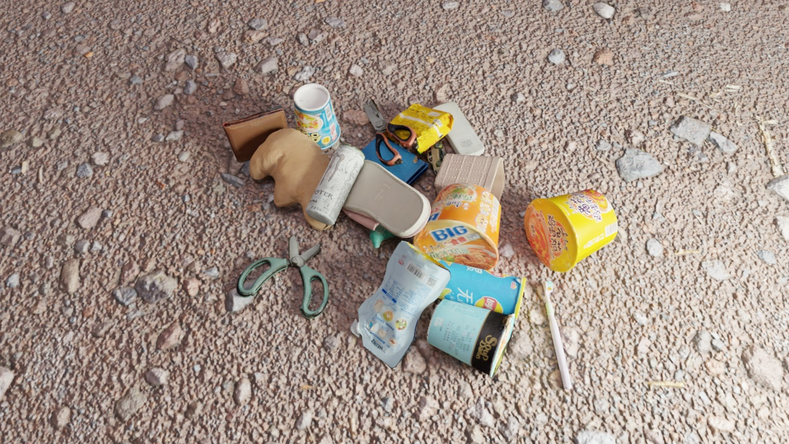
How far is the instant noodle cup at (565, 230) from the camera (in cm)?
101.4
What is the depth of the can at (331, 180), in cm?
104.3
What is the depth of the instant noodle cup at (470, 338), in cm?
92.3
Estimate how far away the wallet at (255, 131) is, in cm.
113.5
